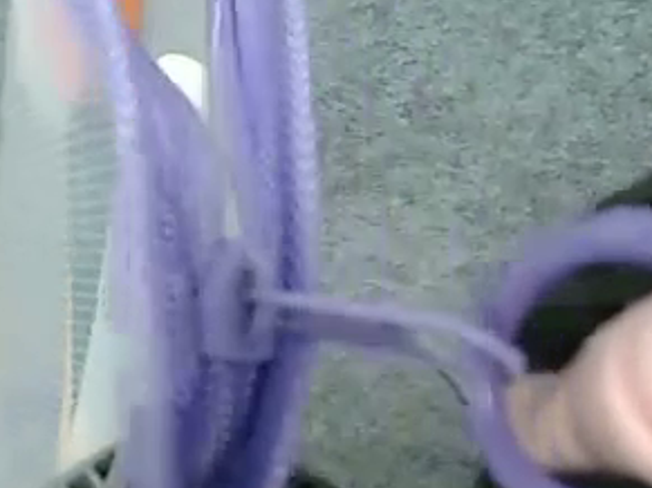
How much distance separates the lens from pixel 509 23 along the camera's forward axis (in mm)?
444

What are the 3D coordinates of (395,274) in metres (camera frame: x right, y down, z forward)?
(0.024, 0.011, 0.356)

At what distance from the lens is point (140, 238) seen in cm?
10.6

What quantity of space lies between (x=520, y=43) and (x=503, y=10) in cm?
2.4

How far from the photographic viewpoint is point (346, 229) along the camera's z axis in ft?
1.213

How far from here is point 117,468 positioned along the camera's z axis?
4.61 inches

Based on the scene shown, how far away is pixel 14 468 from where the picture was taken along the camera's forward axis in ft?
1.000

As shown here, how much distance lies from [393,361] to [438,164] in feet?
0.306

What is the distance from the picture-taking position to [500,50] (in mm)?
433

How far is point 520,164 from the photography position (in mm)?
389

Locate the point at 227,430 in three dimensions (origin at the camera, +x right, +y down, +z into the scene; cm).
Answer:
(-1.2, 2.2, 11.8)

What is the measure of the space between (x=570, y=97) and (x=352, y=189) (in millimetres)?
97

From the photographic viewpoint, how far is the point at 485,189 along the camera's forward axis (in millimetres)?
381

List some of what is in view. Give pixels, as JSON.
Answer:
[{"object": "slider", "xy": [231, 298]}]
